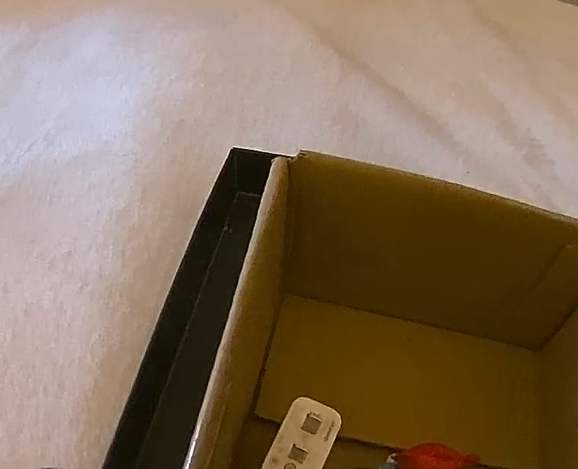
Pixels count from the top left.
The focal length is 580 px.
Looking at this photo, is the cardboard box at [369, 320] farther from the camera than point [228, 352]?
yes
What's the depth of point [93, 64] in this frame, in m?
0.456 m, roughly.
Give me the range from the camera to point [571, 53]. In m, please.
Depth: 0.519 m.
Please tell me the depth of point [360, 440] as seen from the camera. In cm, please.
It's roughly 24.4 cm from the lens.
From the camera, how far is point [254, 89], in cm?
It's roughly 43.1 cm from the lens.
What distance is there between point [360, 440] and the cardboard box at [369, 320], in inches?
Roughly 2.5 in.
